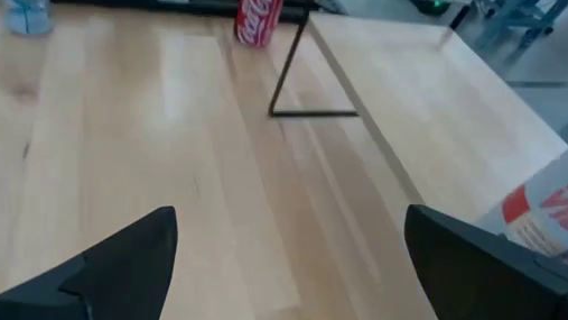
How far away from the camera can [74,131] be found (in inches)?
14.63

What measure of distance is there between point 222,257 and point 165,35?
0.365 meters

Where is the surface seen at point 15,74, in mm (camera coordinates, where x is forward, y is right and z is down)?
(398, -316, -101)

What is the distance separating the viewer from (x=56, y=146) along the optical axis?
35.4 centimetres

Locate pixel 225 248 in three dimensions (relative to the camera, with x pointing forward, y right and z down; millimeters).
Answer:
(338, -55, 83)

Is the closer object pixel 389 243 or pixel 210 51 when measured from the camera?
pixel 389 243

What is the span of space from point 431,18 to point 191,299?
3610 millimetres

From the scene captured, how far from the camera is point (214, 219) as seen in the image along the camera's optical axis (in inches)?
13.97

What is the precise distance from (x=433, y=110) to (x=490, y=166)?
0.214ft

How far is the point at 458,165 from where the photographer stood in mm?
282

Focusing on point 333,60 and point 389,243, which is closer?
point 333,60

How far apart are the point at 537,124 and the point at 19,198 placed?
0.483 m

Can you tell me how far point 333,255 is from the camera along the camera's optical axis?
1.212 ft

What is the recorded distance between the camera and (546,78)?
10.029 ft

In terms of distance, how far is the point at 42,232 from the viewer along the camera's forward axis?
294mm

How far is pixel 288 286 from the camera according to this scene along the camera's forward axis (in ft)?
1.092

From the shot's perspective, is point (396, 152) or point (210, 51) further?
point (210, 51)
